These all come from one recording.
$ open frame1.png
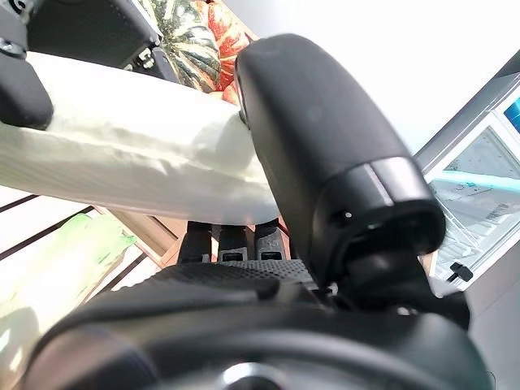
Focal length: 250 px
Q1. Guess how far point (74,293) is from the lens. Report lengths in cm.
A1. 31.0cm

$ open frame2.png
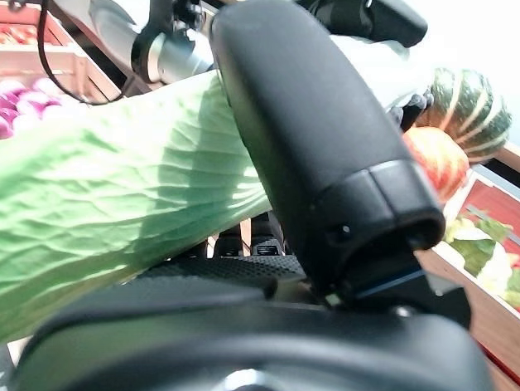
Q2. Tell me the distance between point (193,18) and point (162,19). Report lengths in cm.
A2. 2.4cm

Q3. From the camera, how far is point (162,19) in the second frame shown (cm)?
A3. 18.0cm

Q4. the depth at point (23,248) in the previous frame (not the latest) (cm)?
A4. 30.5cm

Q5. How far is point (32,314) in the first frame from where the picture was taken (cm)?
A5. 27.3cm

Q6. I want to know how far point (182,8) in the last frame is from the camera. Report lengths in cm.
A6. 17.5cm

